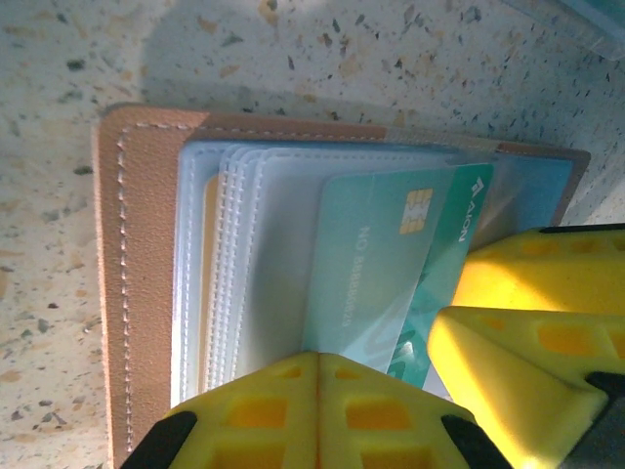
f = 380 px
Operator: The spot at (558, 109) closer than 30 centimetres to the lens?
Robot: Yes.
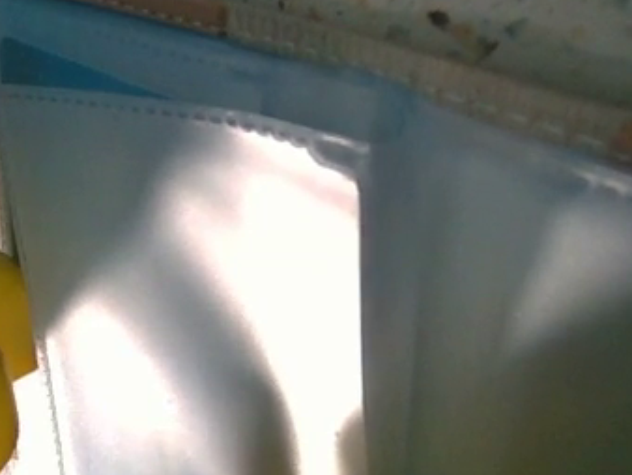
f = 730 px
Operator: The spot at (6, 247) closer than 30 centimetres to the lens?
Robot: Yes.
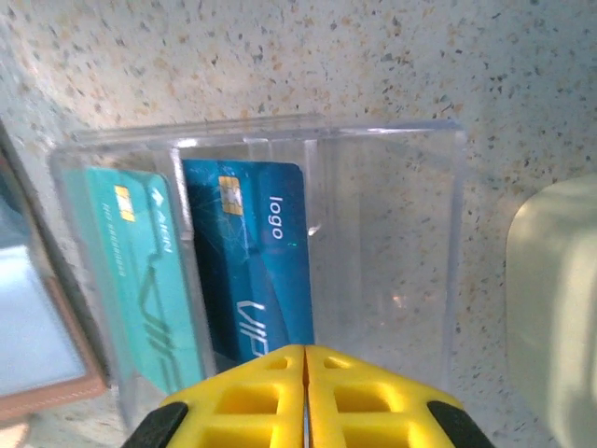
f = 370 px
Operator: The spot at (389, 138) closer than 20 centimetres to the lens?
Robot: Yes.
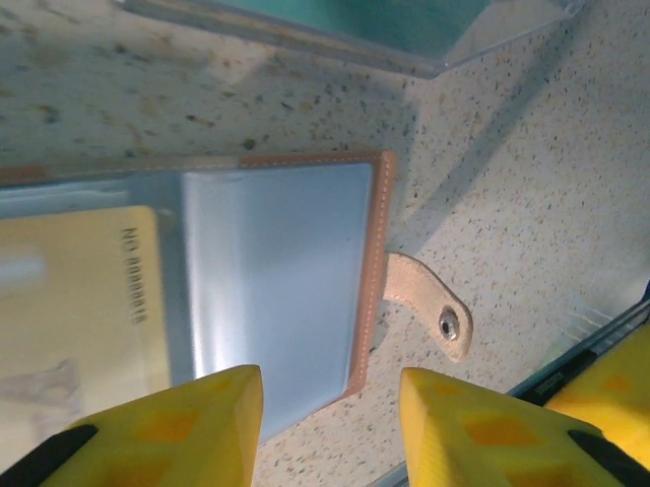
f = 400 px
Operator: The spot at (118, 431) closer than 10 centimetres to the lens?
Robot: Yes.
